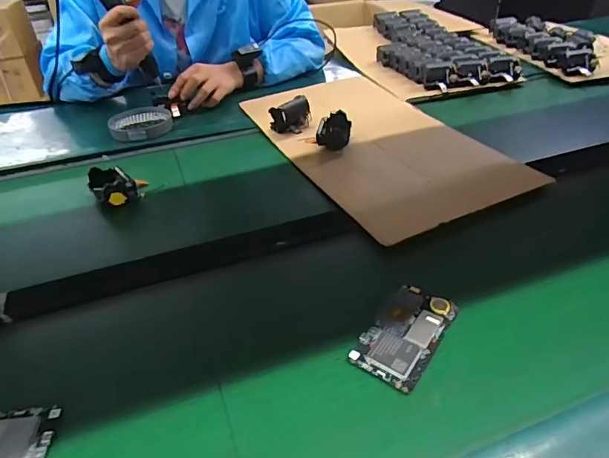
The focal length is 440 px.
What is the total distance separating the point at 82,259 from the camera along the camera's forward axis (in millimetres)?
755

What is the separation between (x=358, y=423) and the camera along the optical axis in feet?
1.222

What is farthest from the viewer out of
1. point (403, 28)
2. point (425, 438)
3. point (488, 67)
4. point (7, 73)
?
point (7, 73)

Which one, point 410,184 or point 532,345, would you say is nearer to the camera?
point 532,345

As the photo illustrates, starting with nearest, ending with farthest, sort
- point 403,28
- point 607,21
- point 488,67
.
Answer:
point 488,67
point 403,28
point 607,21

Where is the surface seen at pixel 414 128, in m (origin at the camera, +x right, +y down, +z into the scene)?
(0.199, -0.182, 0.803)

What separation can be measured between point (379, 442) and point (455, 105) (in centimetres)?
80.6

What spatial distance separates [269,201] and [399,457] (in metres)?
0.696

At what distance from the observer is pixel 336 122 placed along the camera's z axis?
0.765 m

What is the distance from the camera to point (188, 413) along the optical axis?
0.382m

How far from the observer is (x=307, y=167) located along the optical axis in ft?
2.340

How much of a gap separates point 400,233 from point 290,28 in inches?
26.87

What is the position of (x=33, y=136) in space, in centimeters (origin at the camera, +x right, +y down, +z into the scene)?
(-51.2, -17.4, 83.9)

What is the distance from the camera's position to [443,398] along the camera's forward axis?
15.17 inches

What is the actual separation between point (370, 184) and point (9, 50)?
2.338 m

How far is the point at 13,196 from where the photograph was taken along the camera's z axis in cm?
71.2

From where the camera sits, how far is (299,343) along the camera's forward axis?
69.8 cm

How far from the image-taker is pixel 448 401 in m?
0.383

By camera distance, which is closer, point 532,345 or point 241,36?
point 532,345

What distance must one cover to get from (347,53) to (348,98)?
30.8cm

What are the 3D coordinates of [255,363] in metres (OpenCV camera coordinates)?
(-0.075, 0.208, 0.687)

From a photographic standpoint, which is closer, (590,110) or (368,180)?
(368,180)

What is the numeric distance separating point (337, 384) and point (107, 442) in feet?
0.652
